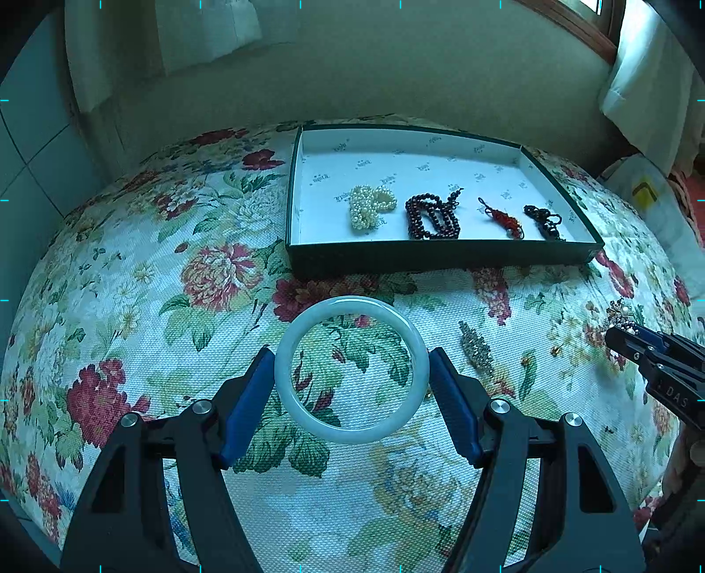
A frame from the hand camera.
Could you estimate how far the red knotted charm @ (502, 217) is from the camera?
Around 24.4 centimetres

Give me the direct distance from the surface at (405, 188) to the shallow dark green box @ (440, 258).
Around 11.1 centimetres

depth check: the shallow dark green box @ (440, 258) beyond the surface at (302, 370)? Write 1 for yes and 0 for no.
1

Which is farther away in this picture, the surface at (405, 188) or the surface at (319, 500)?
The surface at (405, 188)

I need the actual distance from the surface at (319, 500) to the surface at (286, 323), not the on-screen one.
Around 11.6 centimetres

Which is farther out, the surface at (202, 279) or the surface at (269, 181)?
The surface at (269, 181)

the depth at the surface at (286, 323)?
Around 17.8 centimetres

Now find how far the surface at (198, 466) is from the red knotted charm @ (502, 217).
Around 29.7 centimetres

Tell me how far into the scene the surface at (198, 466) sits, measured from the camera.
Around 5.0 centimetres

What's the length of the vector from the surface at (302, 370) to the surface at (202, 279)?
Around 11.2 centimetres

